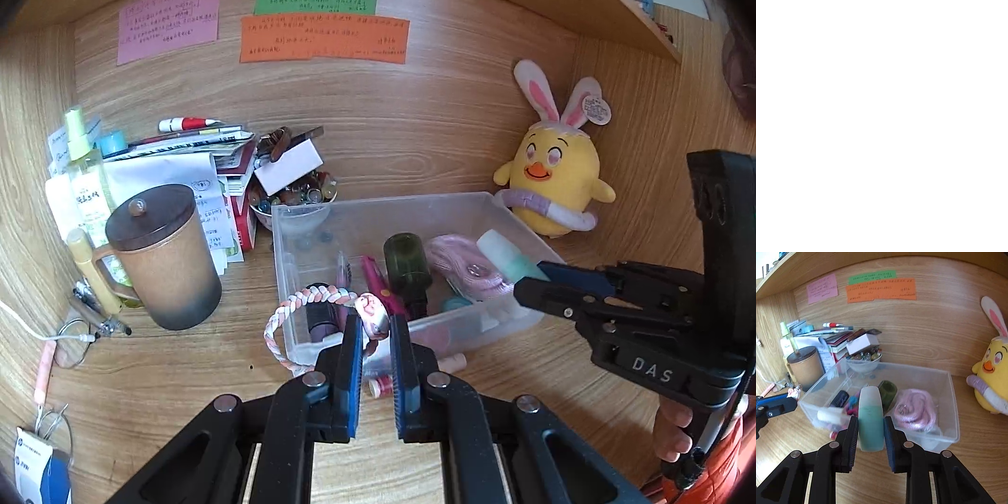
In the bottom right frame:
What depth does the camera see the teal bottle located at 871,417 at?
11.5 cm.
What's the actual width across the teal bottle located at 871,417?
2.3 cm.
